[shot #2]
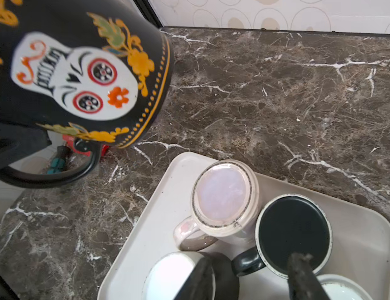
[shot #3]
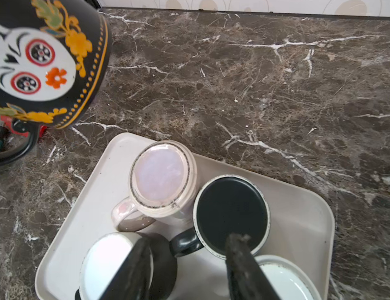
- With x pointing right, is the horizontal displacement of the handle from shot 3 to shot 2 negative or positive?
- positive
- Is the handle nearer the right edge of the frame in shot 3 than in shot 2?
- no
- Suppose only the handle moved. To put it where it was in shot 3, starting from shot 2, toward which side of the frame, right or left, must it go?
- left
